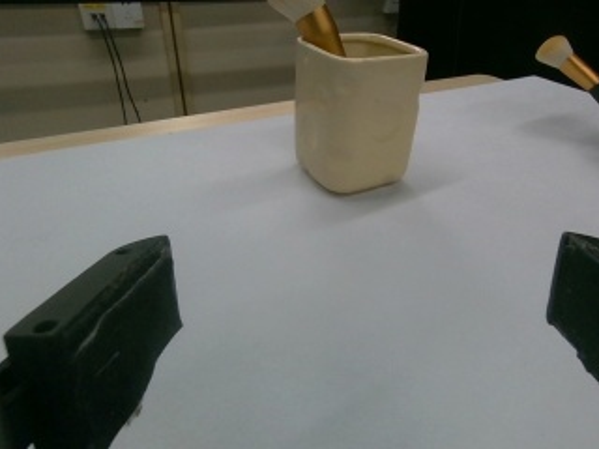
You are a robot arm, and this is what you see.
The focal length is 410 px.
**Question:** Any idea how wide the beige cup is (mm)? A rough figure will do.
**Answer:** ~94 mm

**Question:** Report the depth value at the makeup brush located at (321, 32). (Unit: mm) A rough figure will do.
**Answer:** ~298 mm

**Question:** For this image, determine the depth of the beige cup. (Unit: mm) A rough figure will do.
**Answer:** ~278 mm

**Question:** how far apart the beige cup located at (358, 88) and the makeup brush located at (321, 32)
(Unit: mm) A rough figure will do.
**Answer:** ~58 mm

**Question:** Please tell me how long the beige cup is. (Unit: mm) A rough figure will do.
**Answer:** ~133 mm

